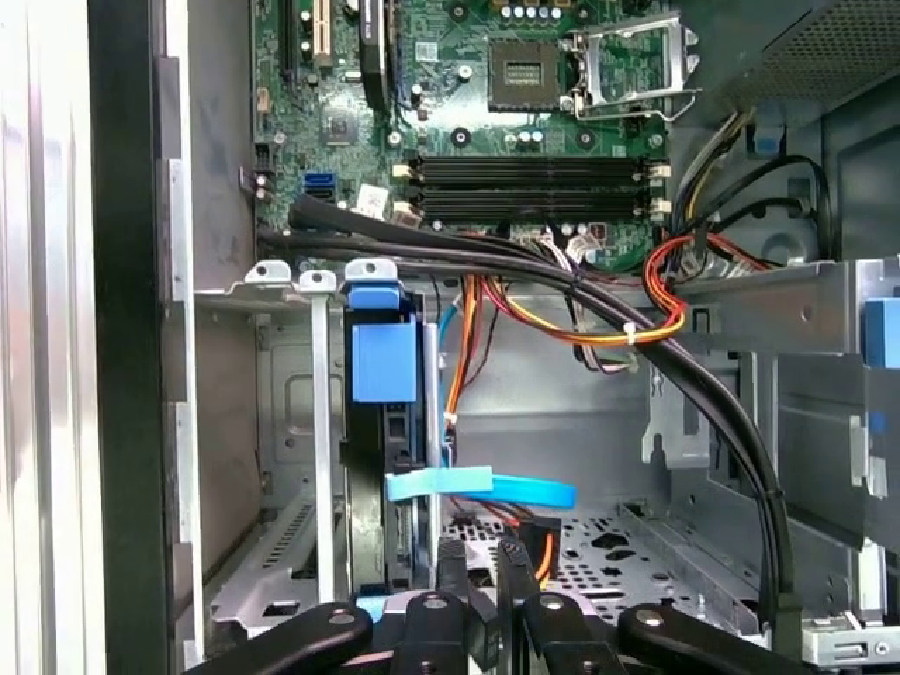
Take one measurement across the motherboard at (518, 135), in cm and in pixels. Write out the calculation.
Physical span ~ 24.5 cm
Edges: (255, 135), (665, 135)
Span in pixels = 665 - 255 = 410 px
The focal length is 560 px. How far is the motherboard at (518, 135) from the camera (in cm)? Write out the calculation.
Depth = focal length * physical span / span in pixels = 560 * 24.5 / 410 = 33.5 cm
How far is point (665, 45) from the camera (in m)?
0.324
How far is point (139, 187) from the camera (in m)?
0.167
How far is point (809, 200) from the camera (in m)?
0.349
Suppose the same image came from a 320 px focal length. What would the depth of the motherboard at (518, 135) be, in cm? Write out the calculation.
Depth = focal length * physical span / span in pixels = 320 * 24.5 / 410 = 19.1 cm
